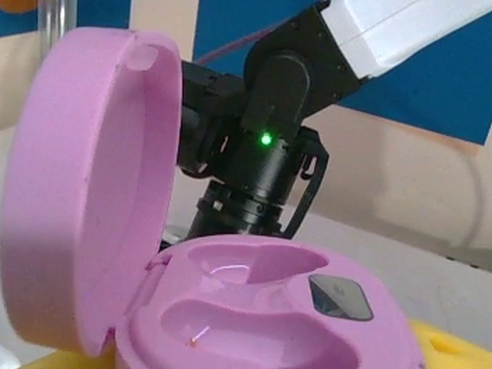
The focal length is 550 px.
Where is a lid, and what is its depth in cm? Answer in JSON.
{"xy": [66, 201], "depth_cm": 5.6}
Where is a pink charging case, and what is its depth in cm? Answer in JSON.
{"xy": [278, 355], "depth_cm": 7.1}
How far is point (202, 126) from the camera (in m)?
0.371
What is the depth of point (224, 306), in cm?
7.3
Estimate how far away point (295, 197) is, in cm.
80.1
